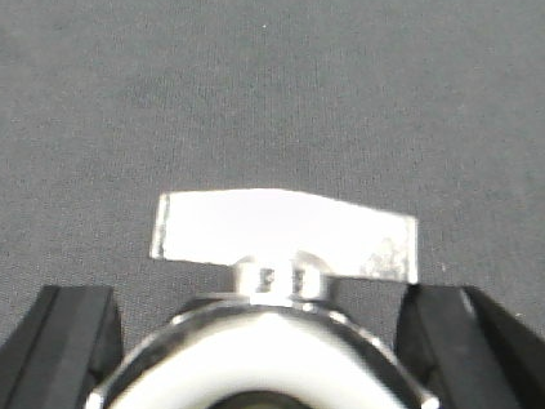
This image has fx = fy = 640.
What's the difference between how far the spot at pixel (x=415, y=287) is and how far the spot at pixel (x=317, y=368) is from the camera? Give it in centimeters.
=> 2.5
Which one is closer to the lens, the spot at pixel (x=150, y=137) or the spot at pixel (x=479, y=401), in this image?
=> spot at pixel (x=479, y=401)
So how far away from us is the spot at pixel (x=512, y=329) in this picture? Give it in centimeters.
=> 9.7
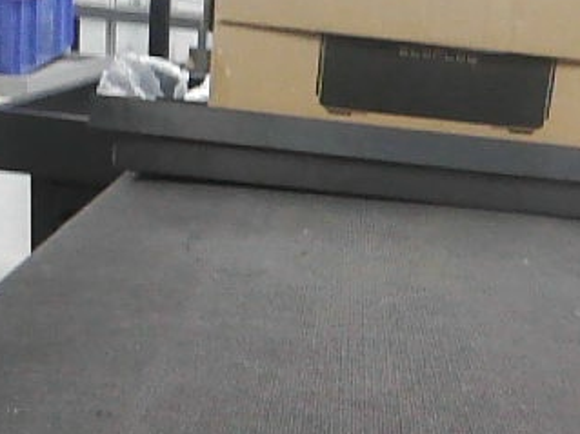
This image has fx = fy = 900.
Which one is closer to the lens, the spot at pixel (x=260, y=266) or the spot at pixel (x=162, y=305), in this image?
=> spot at pixel (x=162, y=305)
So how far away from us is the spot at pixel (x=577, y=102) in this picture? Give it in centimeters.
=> 88.4
